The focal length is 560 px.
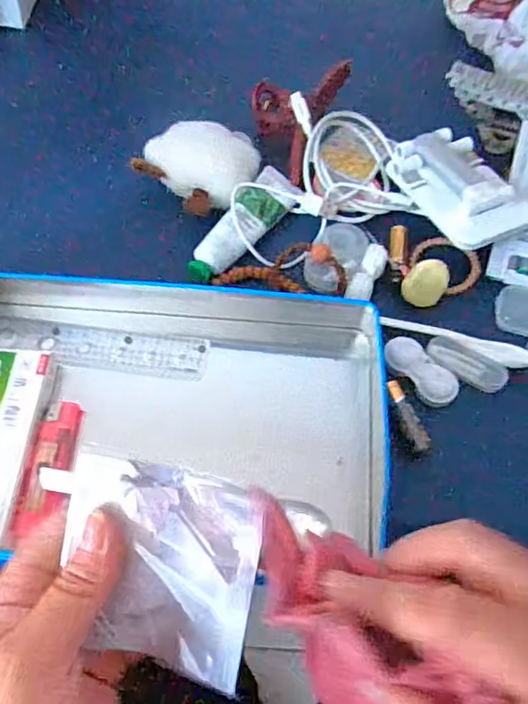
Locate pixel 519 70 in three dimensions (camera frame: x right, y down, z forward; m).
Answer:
(0.216, -0.238, 0.471)

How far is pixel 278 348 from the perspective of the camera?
1.229 feet

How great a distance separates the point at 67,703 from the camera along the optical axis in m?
0.178

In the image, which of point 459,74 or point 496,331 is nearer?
point 496,331

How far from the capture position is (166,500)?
21.0 cm

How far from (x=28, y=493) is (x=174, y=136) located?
27.9cm

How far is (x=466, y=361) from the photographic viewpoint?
37.5 centimetres

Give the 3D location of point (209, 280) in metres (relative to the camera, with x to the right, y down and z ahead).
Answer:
(-0.039, -0.052, 0.403)

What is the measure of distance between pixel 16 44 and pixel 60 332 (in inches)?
14.97

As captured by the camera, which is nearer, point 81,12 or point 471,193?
point 471,193

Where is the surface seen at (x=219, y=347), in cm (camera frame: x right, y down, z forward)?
(-3.0, -0.3, 37.3)

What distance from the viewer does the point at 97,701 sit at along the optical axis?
19.3cm

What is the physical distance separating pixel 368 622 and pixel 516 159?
39.4 cm

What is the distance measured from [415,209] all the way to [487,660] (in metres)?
0.335

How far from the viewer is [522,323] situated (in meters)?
0.388

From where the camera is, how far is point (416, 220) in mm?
431

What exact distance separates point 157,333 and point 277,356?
83mm

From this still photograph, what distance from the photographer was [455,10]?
556 millimetres

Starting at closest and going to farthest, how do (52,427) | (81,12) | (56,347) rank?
(52,427) < (56,347) < (81,12)

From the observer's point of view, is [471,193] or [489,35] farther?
[489,35]

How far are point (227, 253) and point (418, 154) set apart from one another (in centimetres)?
17.0

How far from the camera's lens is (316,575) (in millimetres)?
183

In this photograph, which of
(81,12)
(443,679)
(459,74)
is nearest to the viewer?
(443,679)
